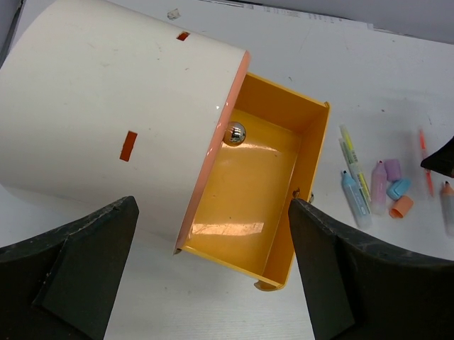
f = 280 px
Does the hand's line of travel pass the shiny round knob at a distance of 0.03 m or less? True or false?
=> False.
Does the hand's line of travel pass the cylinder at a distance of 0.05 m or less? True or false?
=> False.
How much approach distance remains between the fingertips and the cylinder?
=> The approach-axis offset between the TCP and the cylinder is 0.084 m.
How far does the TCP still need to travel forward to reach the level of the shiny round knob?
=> The remaining forward travel before the fingers are even with the shiny round knob is 0.107 m.
